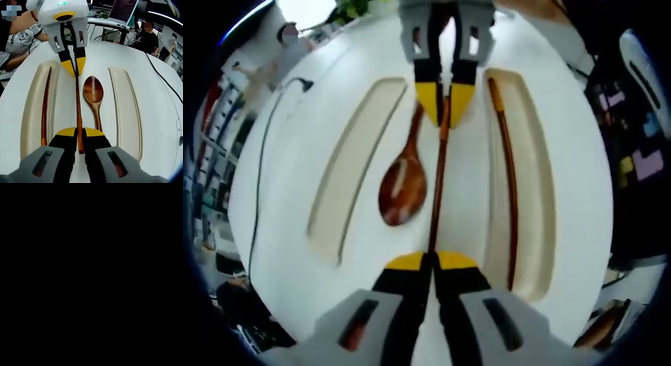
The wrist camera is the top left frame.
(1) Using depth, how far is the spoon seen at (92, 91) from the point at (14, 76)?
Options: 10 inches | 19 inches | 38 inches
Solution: 10 inches
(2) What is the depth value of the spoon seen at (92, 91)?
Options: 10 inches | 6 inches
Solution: 6 inches
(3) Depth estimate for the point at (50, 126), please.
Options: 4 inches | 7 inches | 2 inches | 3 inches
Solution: 4 inches
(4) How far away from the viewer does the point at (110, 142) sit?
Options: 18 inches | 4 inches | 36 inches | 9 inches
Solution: 4 inches
